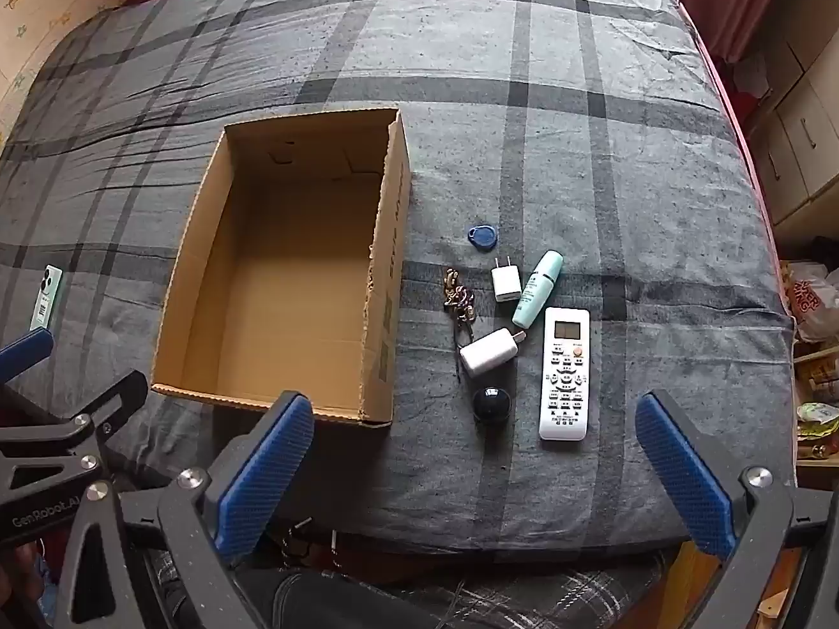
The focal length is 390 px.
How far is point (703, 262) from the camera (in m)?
0.43
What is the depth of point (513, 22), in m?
0.58
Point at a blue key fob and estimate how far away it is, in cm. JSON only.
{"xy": [483, 239], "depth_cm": 43.6}
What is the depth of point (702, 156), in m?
0.48
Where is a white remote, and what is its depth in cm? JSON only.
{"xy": [566, 373], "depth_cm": 37.6}
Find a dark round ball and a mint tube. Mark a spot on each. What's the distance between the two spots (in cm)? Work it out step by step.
Dark round ball: at (493, 403), depth ≈ 34.5 cm
Mint tube: at (536, 287), depth ≈ 40.1 cm
Offset in the image plane ≈ 11.4 cm
Depth offset = 40.1 - 34.5 = 5.6 cm
Total distance = √(offset in the image plane² + depth offset²) = √(11.4² + 5.6²) = 12.7 cm
